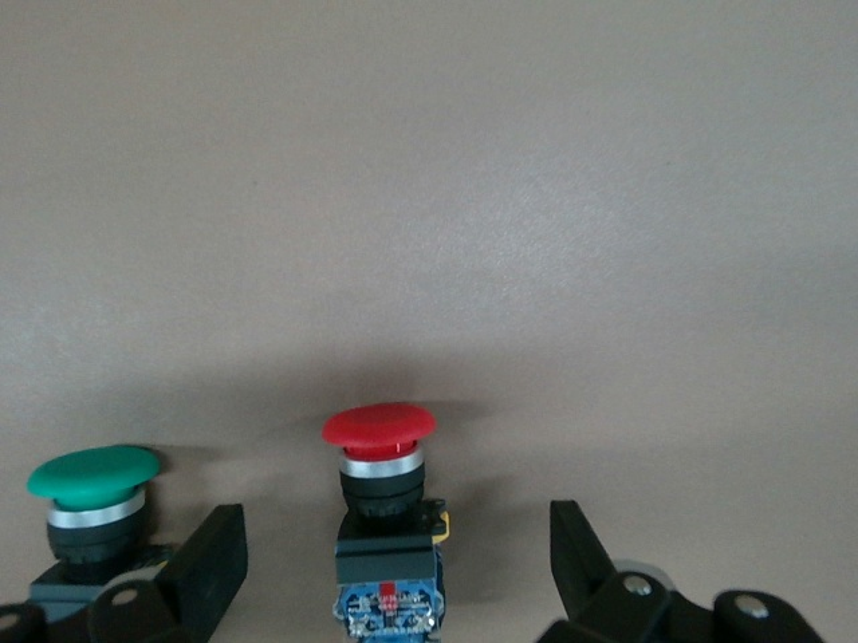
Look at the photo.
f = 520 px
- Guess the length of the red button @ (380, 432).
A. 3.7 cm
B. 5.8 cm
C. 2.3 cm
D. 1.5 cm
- A.
